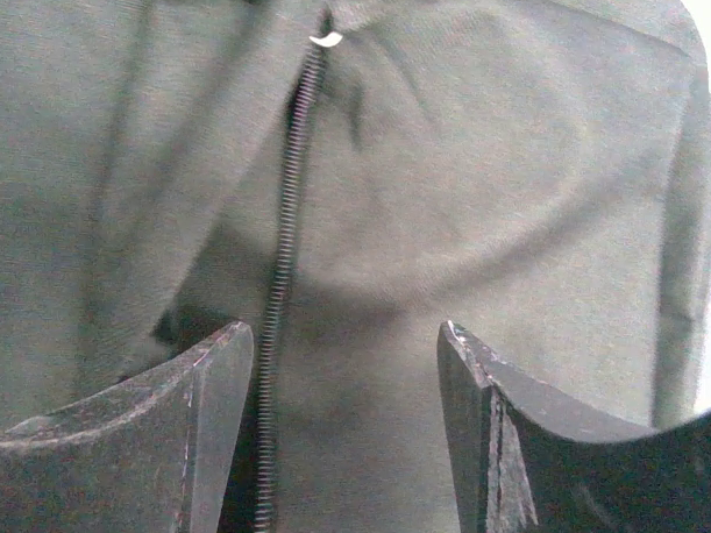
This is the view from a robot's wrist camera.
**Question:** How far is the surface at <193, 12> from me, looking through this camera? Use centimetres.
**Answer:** 14.0 cm

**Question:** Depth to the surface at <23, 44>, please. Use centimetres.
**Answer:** 13.3 cm

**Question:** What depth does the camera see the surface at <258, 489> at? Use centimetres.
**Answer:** 15.4 cm

